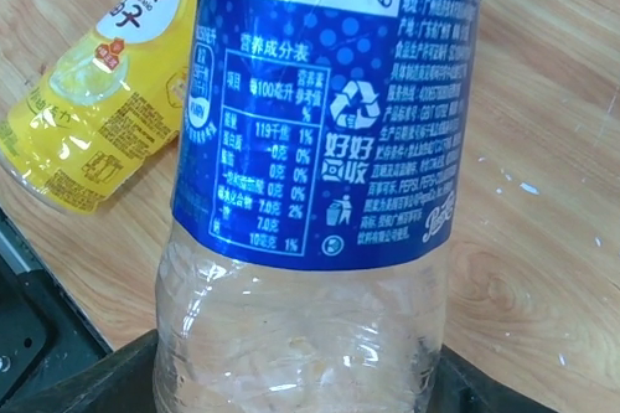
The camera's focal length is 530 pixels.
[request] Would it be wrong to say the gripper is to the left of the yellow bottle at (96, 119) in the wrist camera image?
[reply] yes
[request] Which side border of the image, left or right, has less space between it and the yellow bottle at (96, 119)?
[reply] left
